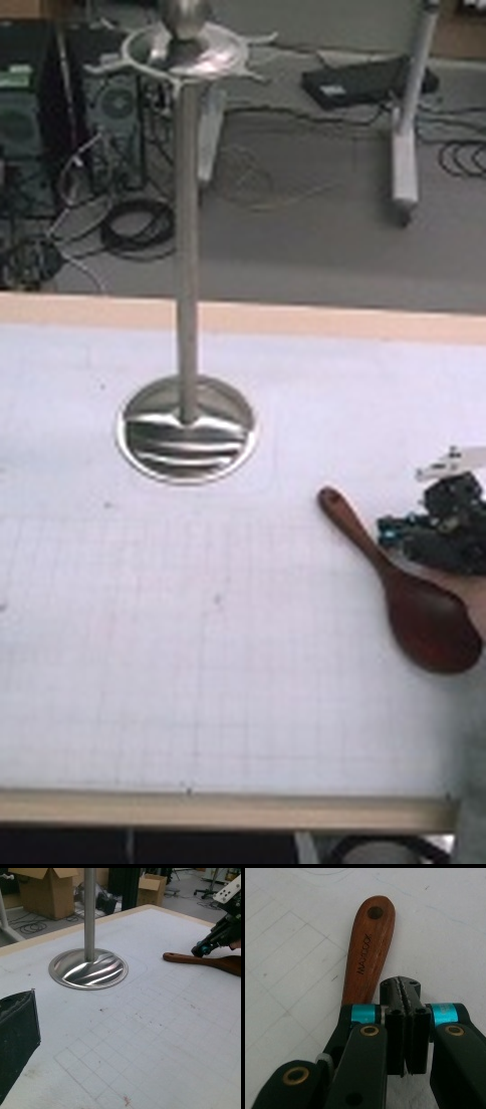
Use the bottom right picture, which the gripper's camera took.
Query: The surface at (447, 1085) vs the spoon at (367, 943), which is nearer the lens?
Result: The surface at (447, 1085).
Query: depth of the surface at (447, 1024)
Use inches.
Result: 2.8in.
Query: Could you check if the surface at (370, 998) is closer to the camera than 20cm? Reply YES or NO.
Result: YES.
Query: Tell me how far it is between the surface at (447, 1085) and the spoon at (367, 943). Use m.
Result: 0.078m.
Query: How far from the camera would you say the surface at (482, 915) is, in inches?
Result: 4.9in.
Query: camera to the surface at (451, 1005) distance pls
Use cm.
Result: 8.0cm.
